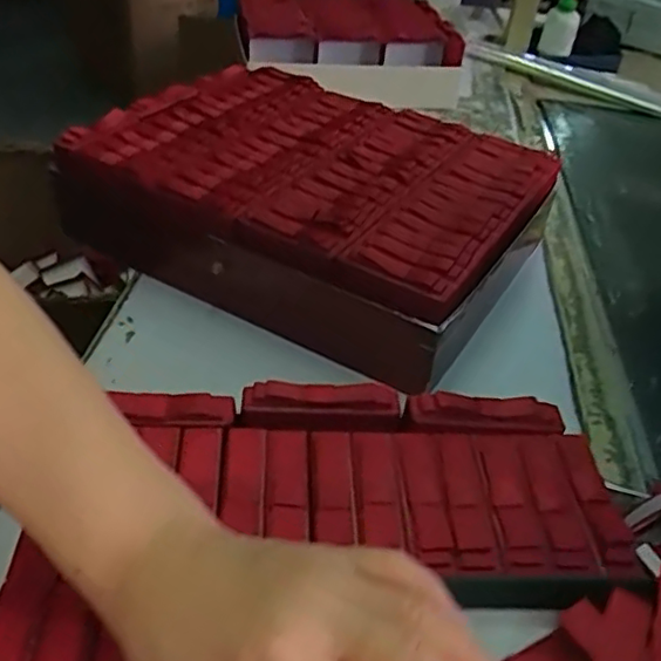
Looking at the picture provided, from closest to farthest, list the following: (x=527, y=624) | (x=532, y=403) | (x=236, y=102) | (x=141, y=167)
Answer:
(x=527, y=624), (x=532, y=403), (x=141, y=167), (x=236, y=102)

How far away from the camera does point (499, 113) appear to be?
3.321 ft

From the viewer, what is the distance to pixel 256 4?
105.6 cm

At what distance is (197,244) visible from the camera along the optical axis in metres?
0.571

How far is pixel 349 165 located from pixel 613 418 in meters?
0.313

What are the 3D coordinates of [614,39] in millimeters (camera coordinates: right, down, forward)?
(449, -460, 1090)

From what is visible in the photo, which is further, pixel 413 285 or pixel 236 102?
pixel 236 102

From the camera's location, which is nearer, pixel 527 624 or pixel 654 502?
pixel 527 624

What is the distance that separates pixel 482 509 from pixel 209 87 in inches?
23.13

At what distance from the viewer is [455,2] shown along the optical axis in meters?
1.523

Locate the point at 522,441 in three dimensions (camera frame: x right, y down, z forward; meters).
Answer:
(0.105, 0.061, 0.377)

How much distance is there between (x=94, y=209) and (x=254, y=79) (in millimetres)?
277

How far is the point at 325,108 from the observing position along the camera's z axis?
0.735 metres

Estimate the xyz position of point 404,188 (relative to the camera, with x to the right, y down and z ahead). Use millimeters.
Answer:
(65, -125, 606)

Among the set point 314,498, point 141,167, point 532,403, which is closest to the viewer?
point 314,498

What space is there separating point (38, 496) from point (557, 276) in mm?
556

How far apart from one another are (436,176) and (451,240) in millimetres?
114

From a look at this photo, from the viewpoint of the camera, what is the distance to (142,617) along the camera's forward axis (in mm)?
227

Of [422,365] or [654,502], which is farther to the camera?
[422,365]

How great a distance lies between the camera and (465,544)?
0.324 m

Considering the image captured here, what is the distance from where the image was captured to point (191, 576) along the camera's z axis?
0.233m

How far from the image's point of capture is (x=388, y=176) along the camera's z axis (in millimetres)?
606

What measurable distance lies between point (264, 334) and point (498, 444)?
10.90 inches
